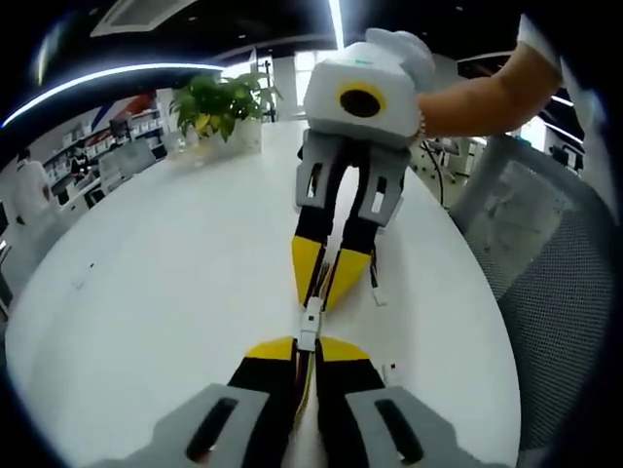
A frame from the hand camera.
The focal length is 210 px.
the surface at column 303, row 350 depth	11.3 centimetres
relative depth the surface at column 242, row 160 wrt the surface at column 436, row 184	-172.1 centimetres
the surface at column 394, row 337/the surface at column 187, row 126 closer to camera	the surface at column 394, row 337
